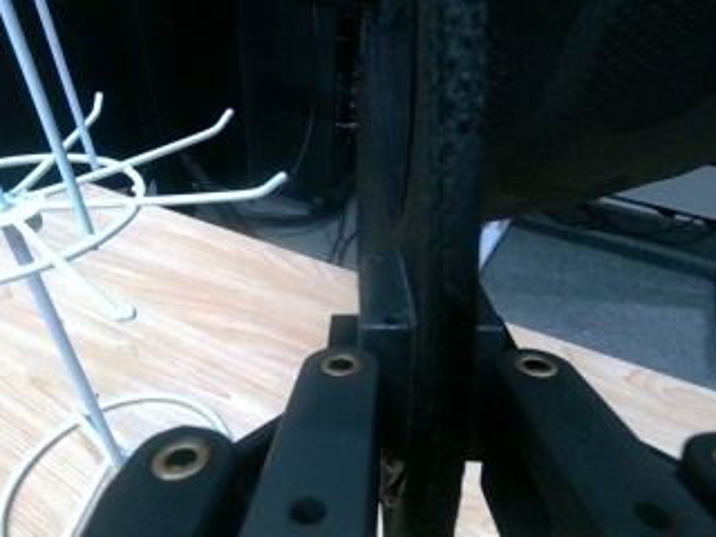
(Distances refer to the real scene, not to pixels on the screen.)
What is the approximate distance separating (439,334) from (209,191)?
1.636m

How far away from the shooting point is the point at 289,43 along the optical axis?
4.581ft

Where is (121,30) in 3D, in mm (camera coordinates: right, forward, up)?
(-606, 1244, 612)

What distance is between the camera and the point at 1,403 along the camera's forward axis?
353 mm

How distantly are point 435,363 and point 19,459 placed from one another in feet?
1.189

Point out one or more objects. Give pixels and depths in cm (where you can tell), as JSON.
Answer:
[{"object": "rack", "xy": [10, 206], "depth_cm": 18.3}, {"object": "cap", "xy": [614, 101]}]

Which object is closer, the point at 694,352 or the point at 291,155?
the point at 694,352

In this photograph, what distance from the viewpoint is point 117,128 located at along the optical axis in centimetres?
133.1

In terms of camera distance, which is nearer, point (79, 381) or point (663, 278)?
point (79, 381)

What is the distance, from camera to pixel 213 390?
0.371 m

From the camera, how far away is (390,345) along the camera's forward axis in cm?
7.8

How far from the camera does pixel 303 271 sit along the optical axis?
501 millimetres

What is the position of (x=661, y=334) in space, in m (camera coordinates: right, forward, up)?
(0.844, 1.339, -0.184)

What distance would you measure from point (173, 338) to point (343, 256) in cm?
118.7

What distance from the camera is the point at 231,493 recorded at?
5.8cm

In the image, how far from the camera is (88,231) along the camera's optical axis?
6.61 inches

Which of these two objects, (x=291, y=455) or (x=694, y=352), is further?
(x=694, y=352)

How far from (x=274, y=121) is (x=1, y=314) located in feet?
4.025
